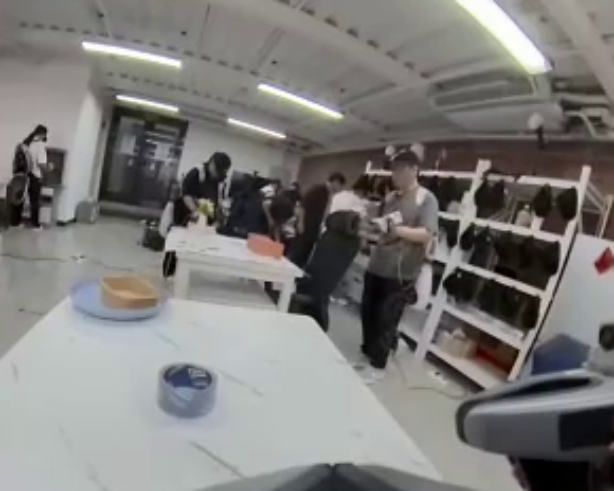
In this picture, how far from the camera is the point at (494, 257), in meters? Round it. Roughly 2.54 meters.
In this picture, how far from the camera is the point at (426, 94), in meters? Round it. Roughly 3.42 meters.
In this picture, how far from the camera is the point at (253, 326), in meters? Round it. Roughly 0.83 meters.
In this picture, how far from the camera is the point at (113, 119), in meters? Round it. Roughly 5.31 meters.
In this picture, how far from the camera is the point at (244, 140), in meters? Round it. Roughly 5.73 meters.
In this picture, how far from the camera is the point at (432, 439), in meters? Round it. Roughly 1.61 meters.
